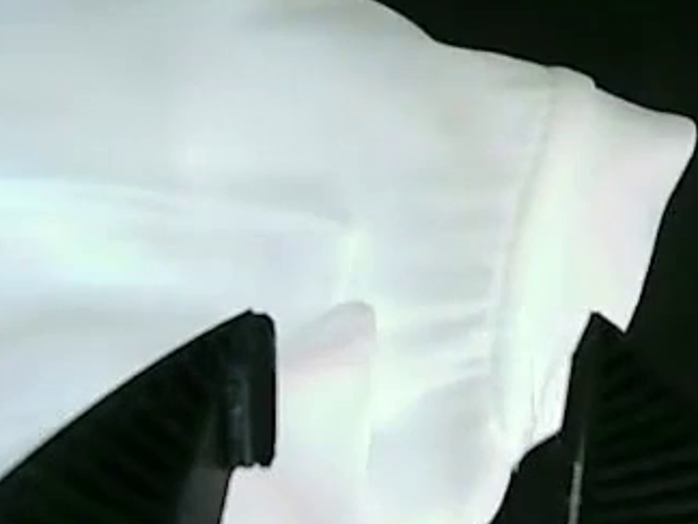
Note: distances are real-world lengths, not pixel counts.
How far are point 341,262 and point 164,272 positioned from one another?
0.03 metres

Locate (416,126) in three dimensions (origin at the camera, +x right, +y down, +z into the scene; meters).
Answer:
(0.013, -0.025, 0.183)

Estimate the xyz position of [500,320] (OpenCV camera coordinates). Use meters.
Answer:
(0.029, 0.011, 0.190)

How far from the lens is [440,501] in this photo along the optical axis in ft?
0.65

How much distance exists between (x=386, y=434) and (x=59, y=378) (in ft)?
0.21

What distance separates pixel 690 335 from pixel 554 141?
2.03 inches

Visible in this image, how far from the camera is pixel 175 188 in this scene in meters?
0.18

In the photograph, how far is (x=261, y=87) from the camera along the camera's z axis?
179mm

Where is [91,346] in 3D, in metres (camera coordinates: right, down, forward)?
(-0.047, 0.015, 0.180)

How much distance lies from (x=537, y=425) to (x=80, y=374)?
0.09m

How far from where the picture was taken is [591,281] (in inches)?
7.60

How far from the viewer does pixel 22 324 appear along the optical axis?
0.587ft

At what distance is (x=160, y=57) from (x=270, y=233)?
3.9 centimetres

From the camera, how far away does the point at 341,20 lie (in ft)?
0.59

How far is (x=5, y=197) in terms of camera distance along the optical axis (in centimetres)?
17.7

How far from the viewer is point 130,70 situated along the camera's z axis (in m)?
0.18

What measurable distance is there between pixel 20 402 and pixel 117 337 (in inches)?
0.82

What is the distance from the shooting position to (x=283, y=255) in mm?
184
